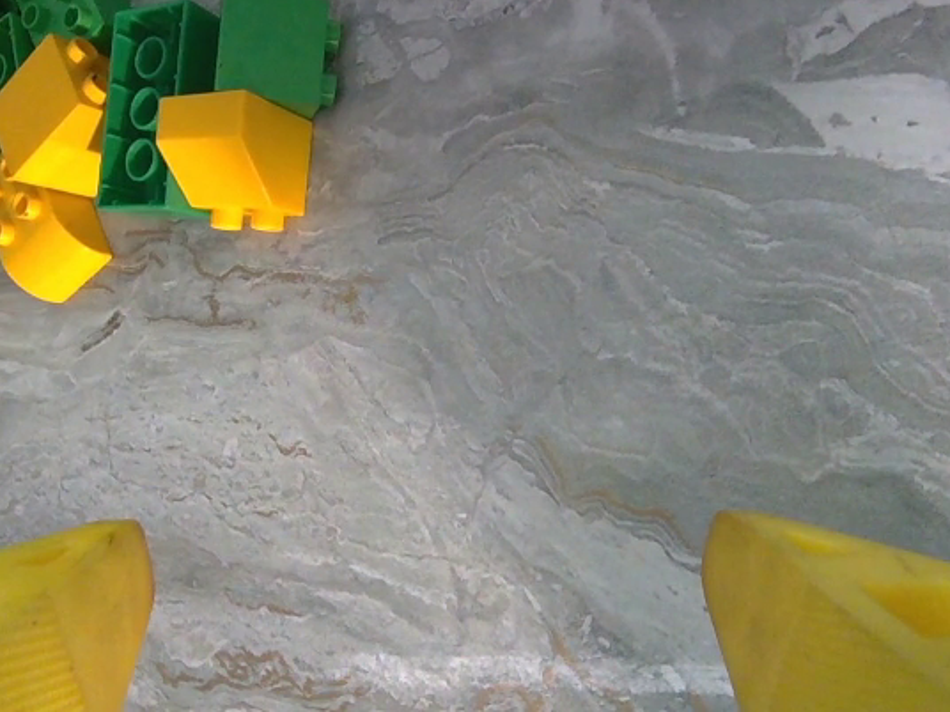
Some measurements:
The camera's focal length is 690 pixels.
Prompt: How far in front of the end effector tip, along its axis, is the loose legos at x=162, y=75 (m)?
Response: 0.149 m

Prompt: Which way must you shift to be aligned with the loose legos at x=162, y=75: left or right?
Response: left

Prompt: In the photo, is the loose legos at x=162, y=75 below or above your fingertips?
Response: above

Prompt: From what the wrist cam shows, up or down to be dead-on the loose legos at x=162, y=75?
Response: up

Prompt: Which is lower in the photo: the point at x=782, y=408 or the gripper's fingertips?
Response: the gripper's fingertips

